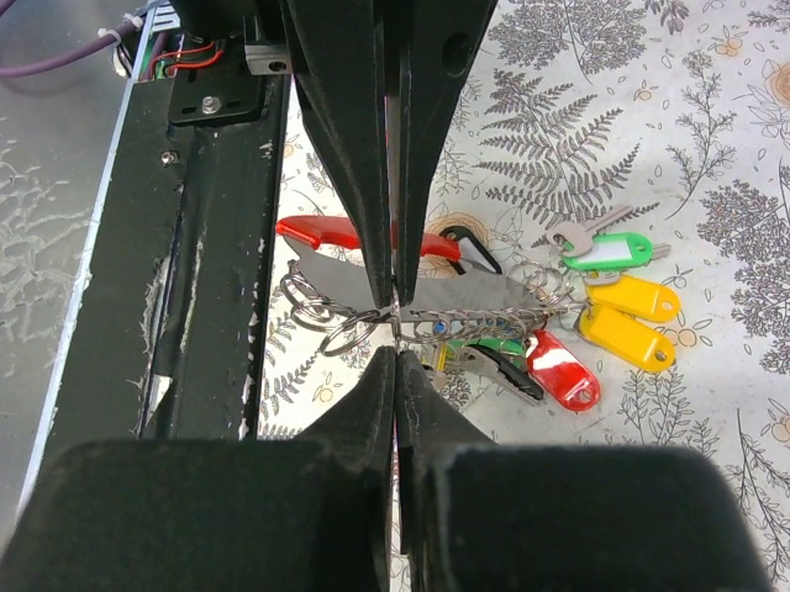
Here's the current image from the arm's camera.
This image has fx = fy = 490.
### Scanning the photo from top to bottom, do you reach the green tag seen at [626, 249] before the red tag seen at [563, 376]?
yes

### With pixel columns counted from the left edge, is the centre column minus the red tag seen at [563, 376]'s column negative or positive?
negative

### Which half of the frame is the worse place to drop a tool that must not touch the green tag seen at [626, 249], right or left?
right

